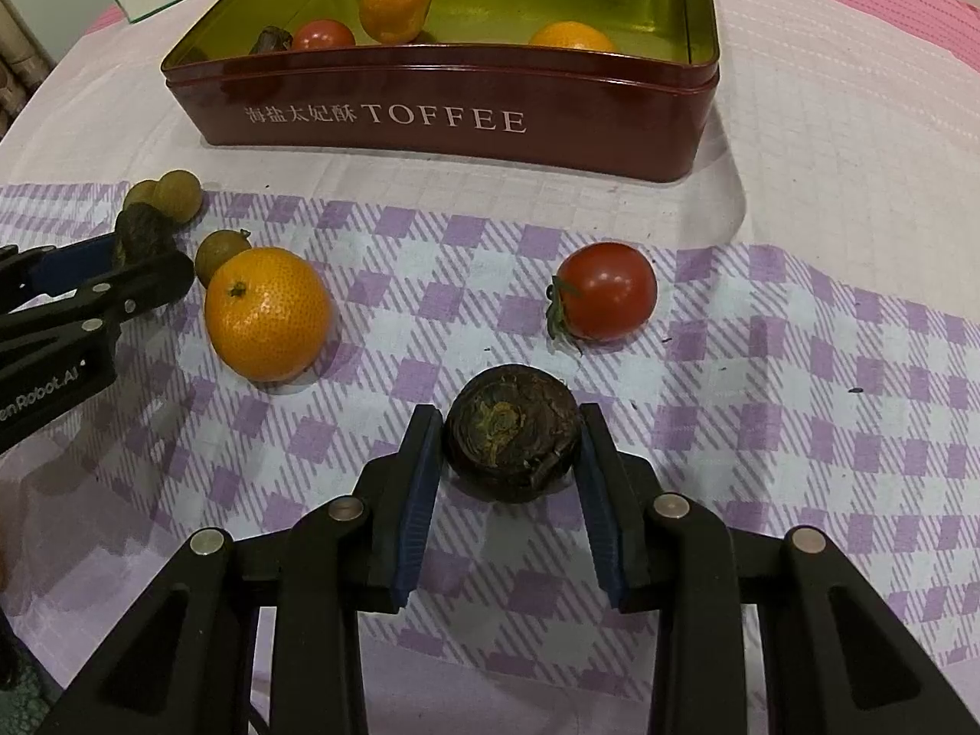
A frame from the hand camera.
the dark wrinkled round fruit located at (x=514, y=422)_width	3.2 centimeters.
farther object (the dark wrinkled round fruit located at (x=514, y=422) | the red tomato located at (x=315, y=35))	The red tomato.
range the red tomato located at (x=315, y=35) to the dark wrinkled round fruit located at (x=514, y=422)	19.3 centimeters.
